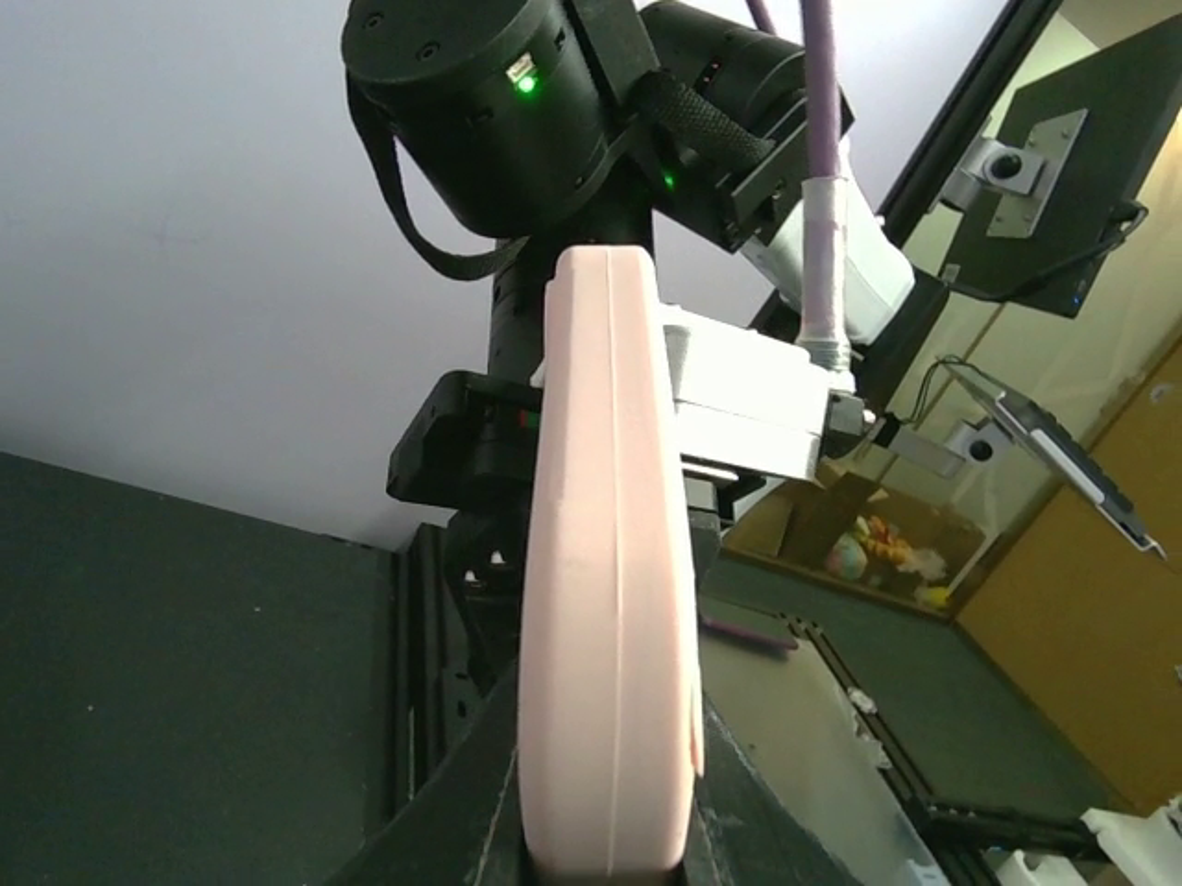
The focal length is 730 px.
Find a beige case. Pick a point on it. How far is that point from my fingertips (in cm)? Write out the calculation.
Where the fingertips would meet: pixel (597, 698), depth: about 9.6 cm
Beige case: pixel (610, 718), depth: about 5.4 cm
Forward = object depth - fingertip depth = 5.4 - 9.6 = -4.2 cm
Right of the fingertips: about 0.1 cm
Down from the fingertips: about -1.3 cm
Total distance = sqrt(forward^2 + right^2 + down^2) = sqrt((-4.2)^2 + 0.1^2 + (-1.3)^2) = 4.4 cm
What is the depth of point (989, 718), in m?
2.706
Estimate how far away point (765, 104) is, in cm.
23.2
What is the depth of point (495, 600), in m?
0.213
